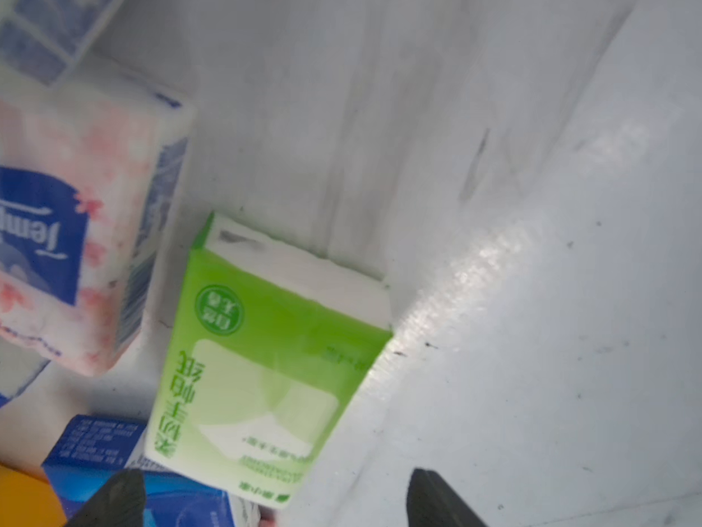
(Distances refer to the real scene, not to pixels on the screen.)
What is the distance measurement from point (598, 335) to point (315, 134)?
9.3 centimetres

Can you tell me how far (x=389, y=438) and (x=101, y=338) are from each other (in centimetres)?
10.2

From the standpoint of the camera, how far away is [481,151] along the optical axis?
0.098 meters

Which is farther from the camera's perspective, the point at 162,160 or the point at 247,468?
the point at 247,468

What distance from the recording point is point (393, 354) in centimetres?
12.4

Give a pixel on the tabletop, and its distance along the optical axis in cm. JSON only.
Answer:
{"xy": [492, 253], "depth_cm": 10.9}

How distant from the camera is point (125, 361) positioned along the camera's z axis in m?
0.128

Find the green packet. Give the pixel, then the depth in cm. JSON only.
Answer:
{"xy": [264, 358], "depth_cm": 8.9}

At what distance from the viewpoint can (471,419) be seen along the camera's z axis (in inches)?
5.29

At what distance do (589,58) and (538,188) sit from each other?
0.026 m

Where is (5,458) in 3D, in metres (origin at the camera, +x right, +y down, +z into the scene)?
(-0.170, 0.090, 0.154)

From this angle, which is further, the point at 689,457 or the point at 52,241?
the point at 689,457

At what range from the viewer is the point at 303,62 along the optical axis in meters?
0.089

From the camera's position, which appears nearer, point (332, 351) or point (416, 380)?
point (332, 351)

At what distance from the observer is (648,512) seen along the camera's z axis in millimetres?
149

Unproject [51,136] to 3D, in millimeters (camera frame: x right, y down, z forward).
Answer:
(-61, -24, 67)

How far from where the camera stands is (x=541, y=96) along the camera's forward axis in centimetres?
9.3

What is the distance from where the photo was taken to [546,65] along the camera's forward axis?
9.1 cm
